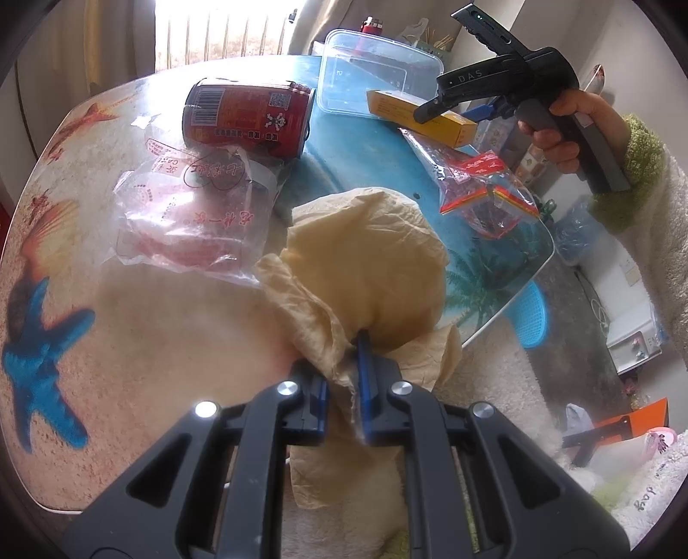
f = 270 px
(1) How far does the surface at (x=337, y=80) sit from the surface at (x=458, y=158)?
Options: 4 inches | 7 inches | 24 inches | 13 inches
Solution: 7 inches
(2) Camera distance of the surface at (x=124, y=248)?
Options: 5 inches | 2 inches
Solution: 5 inches
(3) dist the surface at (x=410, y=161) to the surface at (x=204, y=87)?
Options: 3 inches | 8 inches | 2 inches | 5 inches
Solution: 8 inches
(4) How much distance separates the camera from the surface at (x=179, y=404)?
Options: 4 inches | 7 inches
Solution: 4 inches
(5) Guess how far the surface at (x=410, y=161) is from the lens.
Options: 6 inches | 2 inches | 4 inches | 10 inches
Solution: 10 inches
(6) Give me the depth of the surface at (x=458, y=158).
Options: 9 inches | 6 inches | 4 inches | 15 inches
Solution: 9 inches
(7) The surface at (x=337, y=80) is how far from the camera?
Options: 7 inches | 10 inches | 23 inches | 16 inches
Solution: 10 inches
